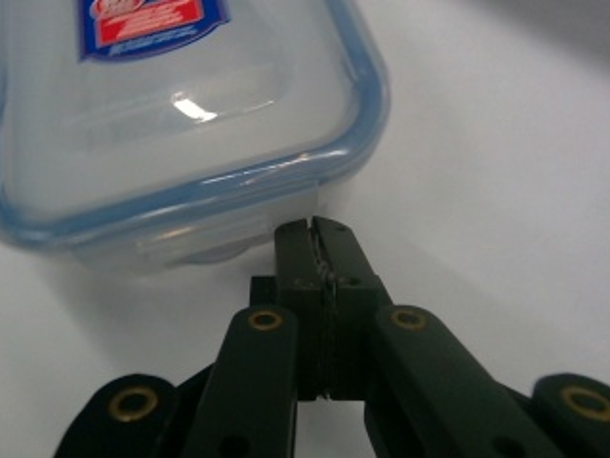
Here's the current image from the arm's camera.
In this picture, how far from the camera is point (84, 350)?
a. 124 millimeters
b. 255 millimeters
a
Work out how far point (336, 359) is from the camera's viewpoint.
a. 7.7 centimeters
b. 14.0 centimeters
a
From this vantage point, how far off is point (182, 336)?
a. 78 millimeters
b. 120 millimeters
b
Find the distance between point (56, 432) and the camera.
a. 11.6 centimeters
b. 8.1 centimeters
a
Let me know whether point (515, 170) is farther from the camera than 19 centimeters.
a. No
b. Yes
a
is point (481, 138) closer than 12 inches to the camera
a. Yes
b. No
a
